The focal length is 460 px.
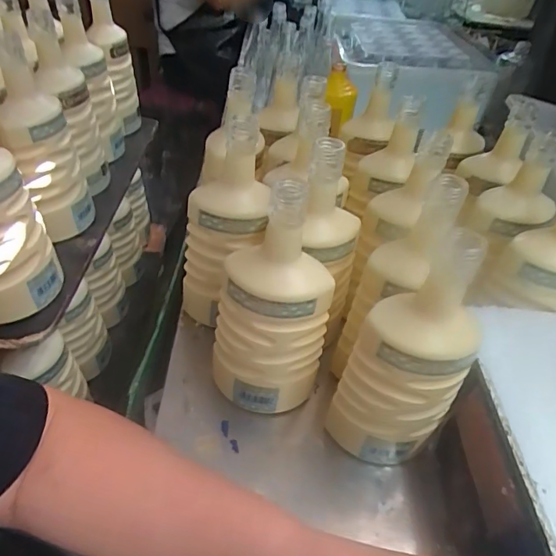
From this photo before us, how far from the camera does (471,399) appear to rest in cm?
41.0

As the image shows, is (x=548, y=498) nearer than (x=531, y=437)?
Yes

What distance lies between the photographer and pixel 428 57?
0.958 meters

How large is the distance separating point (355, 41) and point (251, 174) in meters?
0.761

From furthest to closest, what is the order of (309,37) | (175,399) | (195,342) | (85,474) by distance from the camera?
(309,37) > (195,342) > (175,399) > (85,474)

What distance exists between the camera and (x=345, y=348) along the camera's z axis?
1.623 ft

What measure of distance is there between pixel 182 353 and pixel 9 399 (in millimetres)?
235

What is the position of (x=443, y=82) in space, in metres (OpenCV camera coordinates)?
(0.327, -0.386, 0.901)

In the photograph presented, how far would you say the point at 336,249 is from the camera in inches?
17.32

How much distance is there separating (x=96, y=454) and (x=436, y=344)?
0.252 meters

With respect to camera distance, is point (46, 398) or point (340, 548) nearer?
point (340, 548)

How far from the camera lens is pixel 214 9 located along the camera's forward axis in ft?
3.792

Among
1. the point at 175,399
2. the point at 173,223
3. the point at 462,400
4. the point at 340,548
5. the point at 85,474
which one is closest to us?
the point at 340,548

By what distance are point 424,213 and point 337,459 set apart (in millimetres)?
256

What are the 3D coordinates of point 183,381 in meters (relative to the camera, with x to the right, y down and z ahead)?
(-0.105, 0.115, 0.504)

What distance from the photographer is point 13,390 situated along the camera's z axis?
311 millimetres

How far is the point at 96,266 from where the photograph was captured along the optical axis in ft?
2.459

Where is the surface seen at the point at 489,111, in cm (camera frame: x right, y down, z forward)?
(43.2, -34.0, 93.2)

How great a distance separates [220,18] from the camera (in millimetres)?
1171

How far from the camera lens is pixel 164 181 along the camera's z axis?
1.599 metres

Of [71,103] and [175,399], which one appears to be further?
[71,103]

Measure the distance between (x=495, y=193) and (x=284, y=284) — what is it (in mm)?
317
